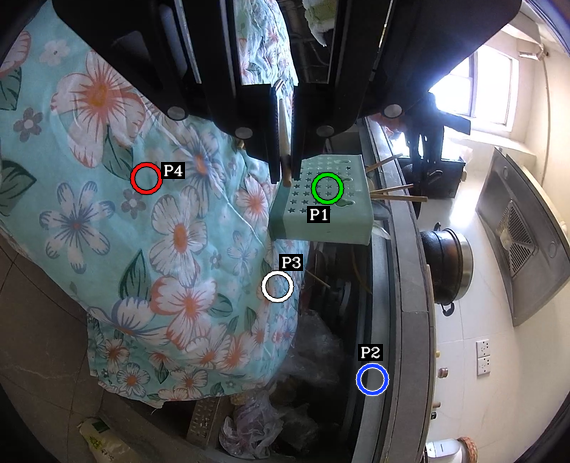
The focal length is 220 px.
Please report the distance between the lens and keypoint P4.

0.115 meters

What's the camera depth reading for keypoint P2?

0.306 meters

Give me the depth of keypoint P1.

0.320 meters

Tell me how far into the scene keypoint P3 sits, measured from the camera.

0.315 meters

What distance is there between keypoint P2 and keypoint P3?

0.253 meters

